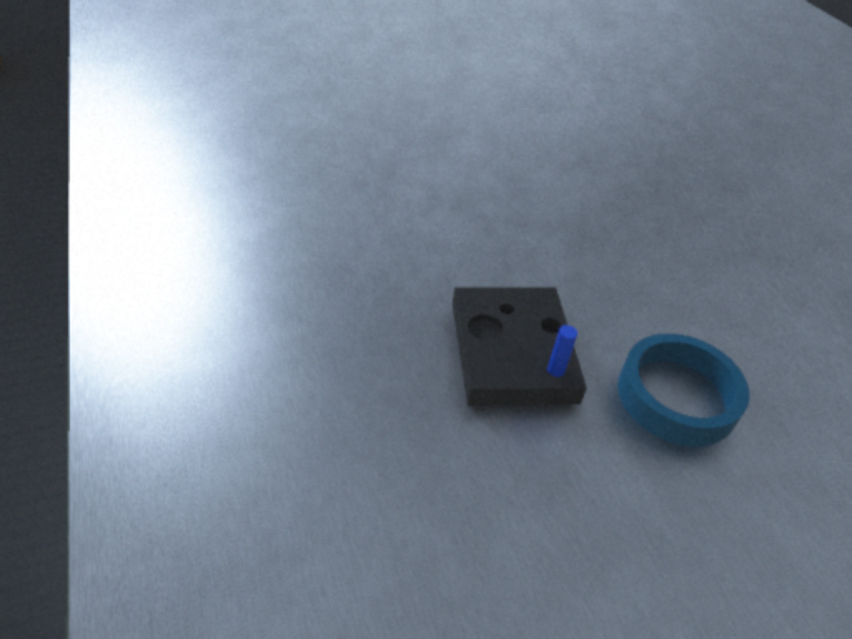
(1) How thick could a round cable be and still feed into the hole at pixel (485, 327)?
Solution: 3.0 centimeters.
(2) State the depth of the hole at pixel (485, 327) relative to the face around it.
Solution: 0.7 centimeters.
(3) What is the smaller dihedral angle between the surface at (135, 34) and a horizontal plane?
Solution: 0°.
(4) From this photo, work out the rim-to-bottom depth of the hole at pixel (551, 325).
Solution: 1.2 centimeters.
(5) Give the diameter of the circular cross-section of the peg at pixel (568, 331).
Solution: 1.3 centimeters.
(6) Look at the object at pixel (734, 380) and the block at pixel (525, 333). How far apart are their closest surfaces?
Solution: 3.3 centimeters.
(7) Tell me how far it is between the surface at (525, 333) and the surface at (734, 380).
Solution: 16.5 centimeters.
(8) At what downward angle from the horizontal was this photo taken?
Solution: 45°.
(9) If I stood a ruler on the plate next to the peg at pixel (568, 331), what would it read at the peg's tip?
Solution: 4.3 centimeters.
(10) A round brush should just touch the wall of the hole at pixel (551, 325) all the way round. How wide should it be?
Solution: 1.8 centimeters.
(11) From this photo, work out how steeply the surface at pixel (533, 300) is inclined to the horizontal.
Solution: 0°.
